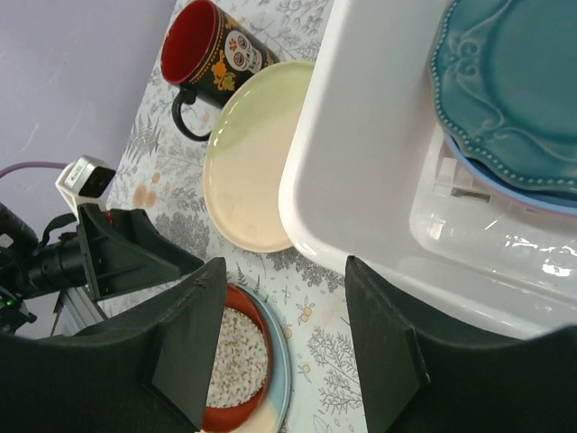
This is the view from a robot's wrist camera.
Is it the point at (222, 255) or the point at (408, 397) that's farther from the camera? point at (222, 255)
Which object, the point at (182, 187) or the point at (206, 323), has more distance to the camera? point at (182, 187)
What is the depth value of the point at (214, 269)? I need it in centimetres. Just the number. 12.7
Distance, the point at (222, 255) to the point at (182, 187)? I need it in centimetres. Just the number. 15.2
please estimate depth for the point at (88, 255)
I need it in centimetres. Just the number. 35.1
